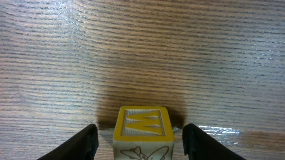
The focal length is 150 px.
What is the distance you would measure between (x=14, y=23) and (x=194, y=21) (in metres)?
0.094

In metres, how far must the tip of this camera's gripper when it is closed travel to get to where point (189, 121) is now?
0.034

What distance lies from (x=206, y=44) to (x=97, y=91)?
0.069 m

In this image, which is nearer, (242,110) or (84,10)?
(84,10)

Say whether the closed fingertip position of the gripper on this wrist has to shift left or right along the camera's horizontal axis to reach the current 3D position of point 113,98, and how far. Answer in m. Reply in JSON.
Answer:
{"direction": "left", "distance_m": 0.017}

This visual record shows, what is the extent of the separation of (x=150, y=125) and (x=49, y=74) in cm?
6.7

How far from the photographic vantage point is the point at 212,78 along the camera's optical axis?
0.284ft

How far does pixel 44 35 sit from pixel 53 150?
58 millimetres

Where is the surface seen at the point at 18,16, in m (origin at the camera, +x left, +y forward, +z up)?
(0.063, 0.073, 0.033)

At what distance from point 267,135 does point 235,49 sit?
73 millimetres

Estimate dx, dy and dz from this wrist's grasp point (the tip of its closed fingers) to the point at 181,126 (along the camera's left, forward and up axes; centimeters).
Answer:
(-2.8, 0.6, 0.1)

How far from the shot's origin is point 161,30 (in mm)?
76

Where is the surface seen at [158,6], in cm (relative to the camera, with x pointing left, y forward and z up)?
(-0.8, 7.1, 3.7)

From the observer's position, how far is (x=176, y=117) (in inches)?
3.86

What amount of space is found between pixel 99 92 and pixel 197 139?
6.2 centimetres

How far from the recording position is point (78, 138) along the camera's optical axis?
2.81 inches

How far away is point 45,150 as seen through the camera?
111 millimetres

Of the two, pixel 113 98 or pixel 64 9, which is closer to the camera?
pixel 64 9

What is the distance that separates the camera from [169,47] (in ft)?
0.260

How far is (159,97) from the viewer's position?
92 mm

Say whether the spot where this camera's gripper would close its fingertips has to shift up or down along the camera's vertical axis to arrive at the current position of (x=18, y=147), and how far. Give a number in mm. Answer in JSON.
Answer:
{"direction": "down", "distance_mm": 18}

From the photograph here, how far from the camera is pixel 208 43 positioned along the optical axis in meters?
0.078

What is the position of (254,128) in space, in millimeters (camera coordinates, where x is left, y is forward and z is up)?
(-79, 102, -34)

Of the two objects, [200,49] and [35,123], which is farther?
[35,123]

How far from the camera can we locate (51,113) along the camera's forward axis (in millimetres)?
97
